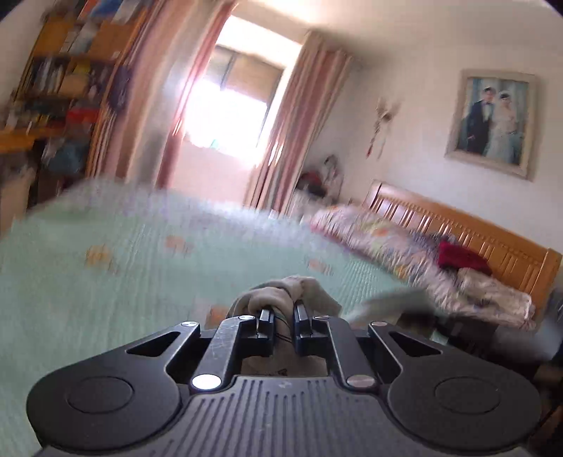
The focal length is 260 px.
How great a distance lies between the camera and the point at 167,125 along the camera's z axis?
6.663 feet

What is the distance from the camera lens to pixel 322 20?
198.6 centimetres

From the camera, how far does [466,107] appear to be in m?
1.53

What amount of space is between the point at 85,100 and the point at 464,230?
9.726 feet

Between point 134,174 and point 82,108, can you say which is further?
point 134,174

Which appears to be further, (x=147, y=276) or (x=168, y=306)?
(x=147, y=276)

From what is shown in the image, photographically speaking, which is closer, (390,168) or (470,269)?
(470,269)

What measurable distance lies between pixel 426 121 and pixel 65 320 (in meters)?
2.57

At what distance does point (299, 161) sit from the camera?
105.44 inches

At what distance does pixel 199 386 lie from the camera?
58 millimetres

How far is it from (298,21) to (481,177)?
242.7 centimetres

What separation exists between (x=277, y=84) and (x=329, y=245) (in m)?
2.58

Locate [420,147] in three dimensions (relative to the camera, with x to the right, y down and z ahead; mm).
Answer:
(1177, -837, 1968)

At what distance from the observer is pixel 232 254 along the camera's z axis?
36.15 inches

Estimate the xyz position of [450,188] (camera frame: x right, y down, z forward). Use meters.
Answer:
(1.272, -0.422, 1.701)

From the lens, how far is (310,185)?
2694 millimetres

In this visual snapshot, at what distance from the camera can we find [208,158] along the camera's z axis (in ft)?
8.00

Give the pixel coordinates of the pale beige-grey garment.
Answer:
(282, 290)

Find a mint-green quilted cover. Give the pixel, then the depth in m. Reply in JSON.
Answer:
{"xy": [106, 281], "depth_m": 0.476}
